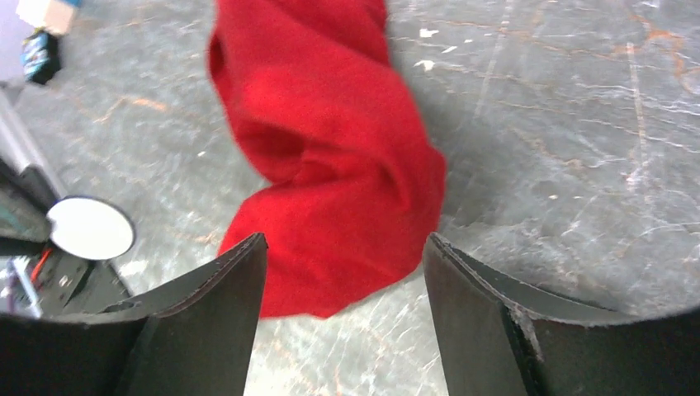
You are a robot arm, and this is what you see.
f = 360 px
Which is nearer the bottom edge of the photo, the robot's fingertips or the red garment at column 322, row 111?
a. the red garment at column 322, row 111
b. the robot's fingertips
b
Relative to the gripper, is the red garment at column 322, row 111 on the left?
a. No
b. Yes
b
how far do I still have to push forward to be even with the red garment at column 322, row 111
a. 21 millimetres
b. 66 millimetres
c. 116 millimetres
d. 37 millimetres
b
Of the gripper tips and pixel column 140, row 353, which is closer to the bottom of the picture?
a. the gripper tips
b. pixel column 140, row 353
b
